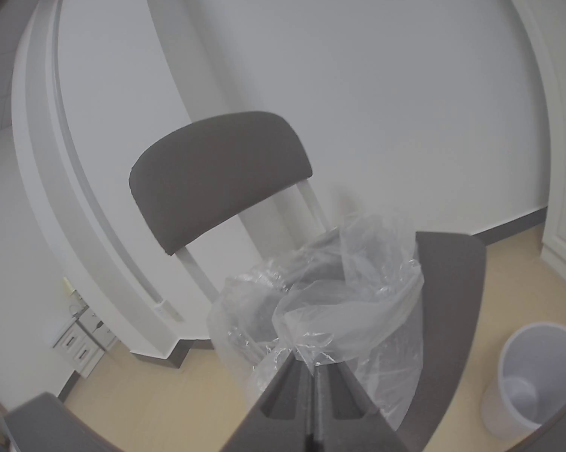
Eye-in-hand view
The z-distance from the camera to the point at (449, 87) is 45 cm.
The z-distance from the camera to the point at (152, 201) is 30 cm.
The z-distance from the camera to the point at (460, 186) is 57 cm.
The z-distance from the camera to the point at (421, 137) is 56 cm.
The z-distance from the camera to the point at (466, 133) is 49 cm.
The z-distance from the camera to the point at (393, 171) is 63 cm.
